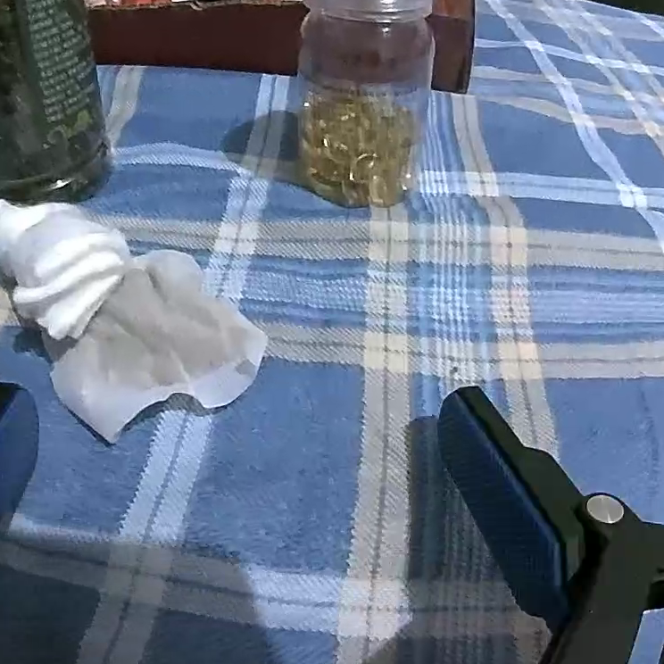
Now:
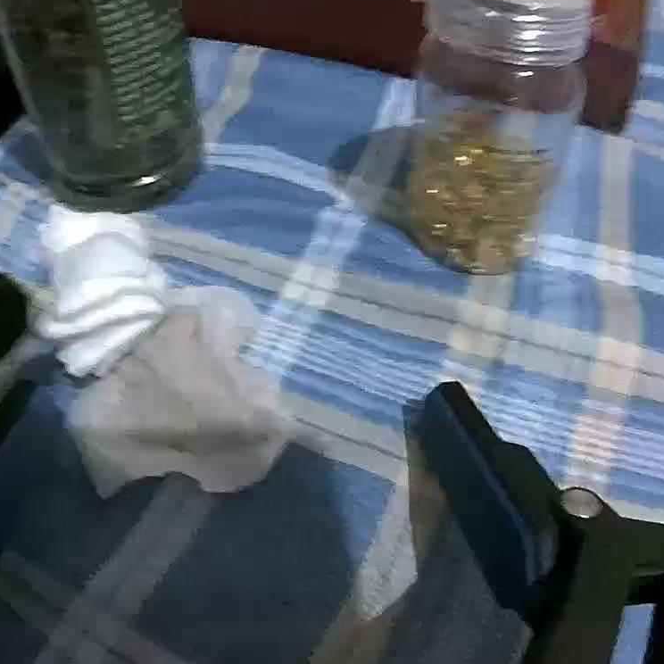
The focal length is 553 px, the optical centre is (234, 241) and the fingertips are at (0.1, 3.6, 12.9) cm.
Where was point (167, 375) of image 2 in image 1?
[141, 320]
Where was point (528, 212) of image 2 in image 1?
[406, 153]
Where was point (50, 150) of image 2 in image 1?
out of view
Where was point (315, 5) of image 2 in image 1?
[191, 18]
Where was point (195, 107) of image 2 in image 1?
[102, 112]
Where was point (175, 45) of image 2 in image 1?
[87, 53]
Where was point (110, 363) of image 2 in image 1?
[85, 322]
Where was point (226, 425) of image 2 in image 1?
[207, 348]
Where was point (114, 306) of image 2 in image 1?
[86, 263]
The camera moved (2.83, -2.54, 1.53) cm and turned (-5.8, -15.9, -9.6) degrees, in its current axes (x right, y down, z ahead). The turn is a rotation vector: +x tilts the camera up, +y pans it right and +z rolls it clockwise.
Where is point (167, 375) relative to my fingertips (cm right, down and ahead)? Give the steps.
In image 1: (141, 320)
Lens distortion: small
Corrected for the turn = (141, 320) rotated by (5.8, 15.9, 9.6) degrees = (288, 259)
Parallax in x = 288 - 167 = 121 px
Pixels from centre = 288 - 234 = 54 px
Depth = (focal length · move right - pixels from centre · move ahead) / parallax = (553 · 2.83 - 54 · 1.53) / 121 = (1564.99 - 82.62) / 121 = 1482.37 / 121 = 12.3 cm
Right of the camera = (x - centre x) · depth / focal length = (167 - 234) · 12.3 / 553 = -1.5 cm
Down from the camera = (y - centre y) · depth / focal length = (375 - 241) · 12.3 / 553 = 3.0 cm
Offset = (right, down, depth) - fingertips = (-1.5, 3.0, 12.3) - (0.1, 3.6, 12.9) = (-1.6, -0.6, -0.6) cm
Is that point where the fingertips would close? yes
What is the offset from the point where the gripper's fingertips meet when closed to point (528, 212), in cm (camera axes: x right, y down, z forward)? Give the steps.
In image 1: (406, 153)
Lens distortion: too large to triangulate
Depth by eye ≈ 12.9 cm
Right of the camera ≈ 7.7 cm
Down from the camera ≈ -0.7 cm
Offset = (right, down, depth) - fingertips = (7.7, -0.7, 12.9) - (0.1, 3.6, 12.9) = (7.6, -4.3, 0.0) cm
Is that point where the fingertips would close? no
